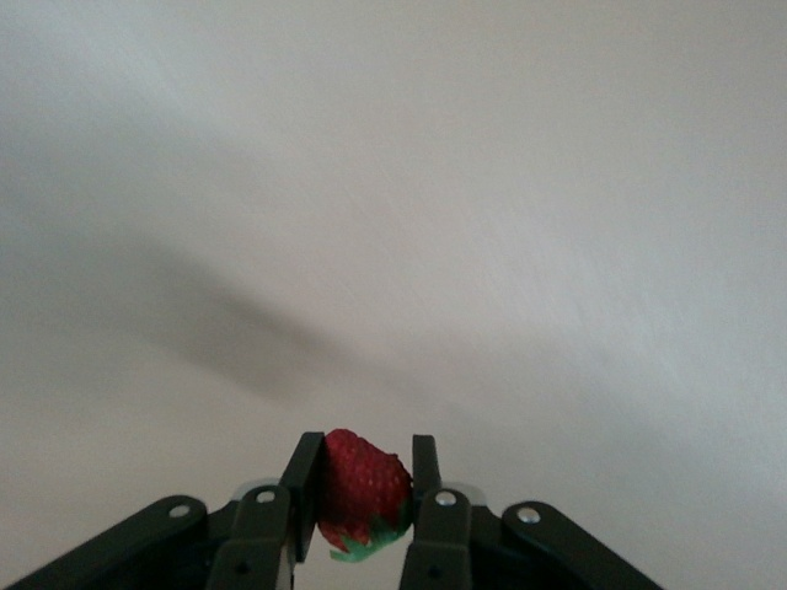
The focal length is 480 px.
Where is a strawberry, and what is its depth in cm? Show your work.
Location: (360, 491)
Endpoints: (363, 439), (363, 558)
Apparent span = 558 - 439 = 119 px
Actual span: about 3.3 cm
Depth = focal length * actual span / apparent span = 480 * 3.3 / 119 = 13.3 cm
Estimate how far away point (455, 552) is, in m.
0.091
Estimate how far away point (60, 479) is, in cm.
24.3
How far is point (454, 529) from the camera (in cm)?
10.4
